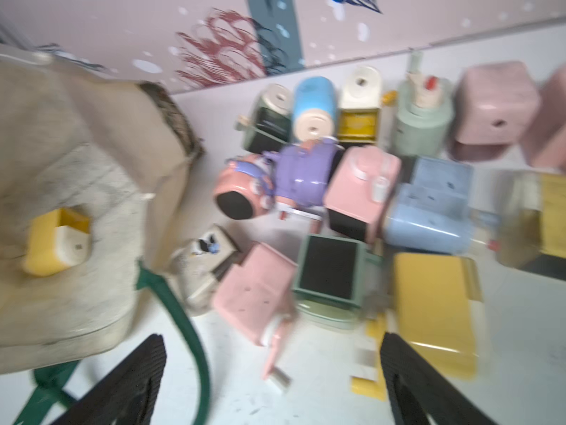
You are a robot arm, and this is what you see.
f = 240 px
Q1. Tell me how much farther the gripper must advance to line up with the yellow sharpener located at (59, 239). I need it in cm. Leave out the unit.
A1. 22.3

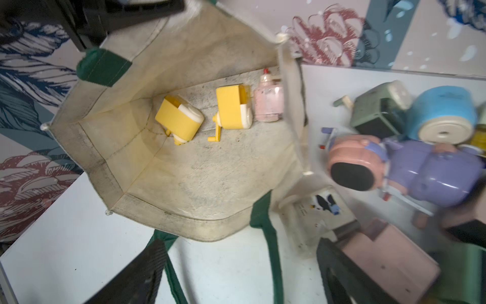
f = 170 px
Q2. Tell me how much farther the gripper must advance to line up with the green strap located at (176, 292). I need it in cm. Leave out the unit.
A2. 6.3

